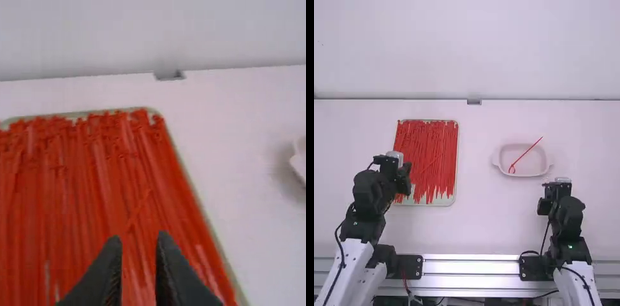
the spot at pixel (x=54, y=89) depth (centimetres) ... 44.6
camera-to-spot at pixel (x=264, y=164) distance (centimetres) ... 40.6
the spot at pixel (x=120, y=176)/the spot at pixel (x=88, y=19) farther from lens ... spot at pixel (x=88, y=19)
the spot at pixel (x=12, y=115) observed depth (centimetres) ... 38.6
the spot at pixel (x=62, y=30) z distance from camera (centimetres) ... 43.2
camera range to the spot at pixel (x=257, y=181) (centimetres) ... 37.9
